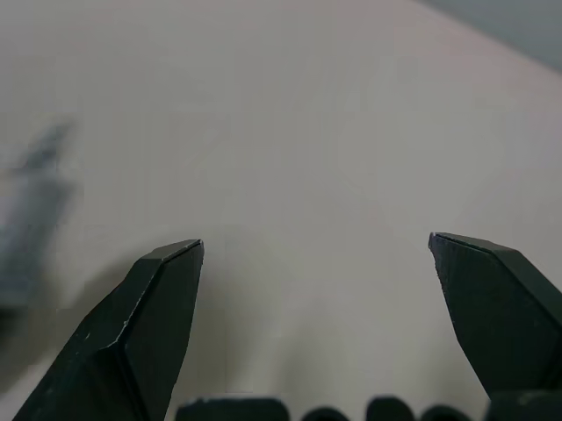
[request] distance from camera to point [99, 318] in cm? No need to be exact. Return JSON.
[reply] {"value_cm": 6}
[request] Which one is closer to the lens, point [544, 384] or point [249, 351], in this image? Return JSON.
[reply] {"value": "point [544, 384]"}
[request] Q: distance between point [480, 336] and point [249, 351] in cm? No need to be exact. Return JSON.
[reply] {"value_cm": 12}
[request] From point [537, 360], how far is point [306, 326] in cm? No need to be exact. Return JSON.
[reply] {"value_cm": 13}
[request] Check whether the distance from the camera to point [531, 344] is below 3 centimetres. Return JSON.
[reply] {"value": false}
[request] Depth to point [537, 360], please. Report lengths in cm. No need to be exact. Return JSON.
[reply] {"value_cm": 6}
